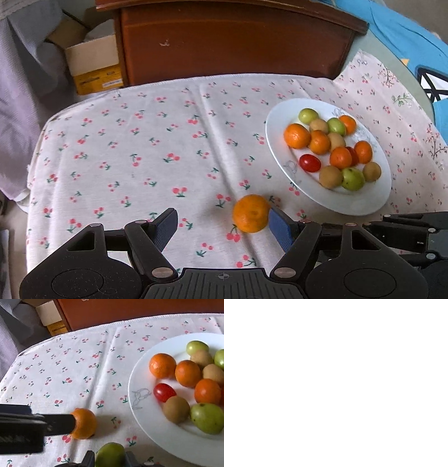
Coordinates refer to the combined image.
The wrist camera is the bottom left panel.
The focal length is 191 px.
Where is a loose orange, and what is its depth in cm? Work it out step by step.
Position in the image: (86, 423)
Edges: (83, 439), (84, 408)
Apparent size = sqrt((84 - 83)**2 + (439 - 408)**2) = 31 px
Physical size ~ 3.3 cm
Distance from the camera = focal length * physical size / apparent size = 191 * 3.3 / 31 = 20.3 cm
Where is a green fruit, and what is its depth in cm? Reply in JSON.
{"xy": [110, 461], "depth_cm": 13.5}
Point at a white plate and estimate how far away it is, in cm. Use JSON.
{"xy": [208, 454], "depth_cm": 14.8}
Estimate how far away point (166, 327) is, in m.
0.30
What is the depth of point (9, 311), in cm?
45.0
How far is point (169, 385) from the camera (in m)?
0.22
